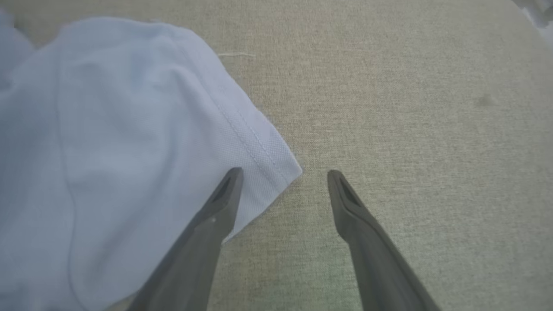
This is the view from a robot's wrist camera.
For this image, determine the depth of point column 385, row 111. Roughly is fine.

About 6 inches.

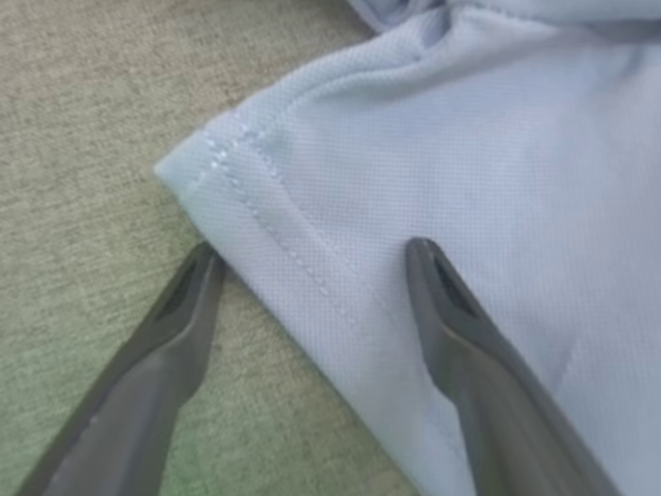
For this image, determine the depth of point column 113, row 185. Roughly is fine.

About 3 inches.

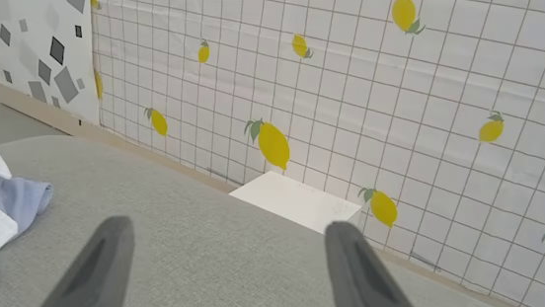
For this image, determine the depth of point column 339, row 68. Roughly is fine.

About 36 inches.

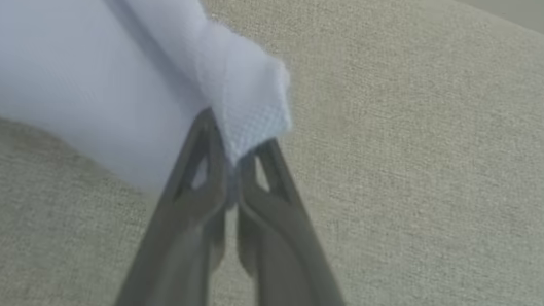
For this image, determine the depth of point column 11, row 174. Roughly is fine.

About 7 inches.

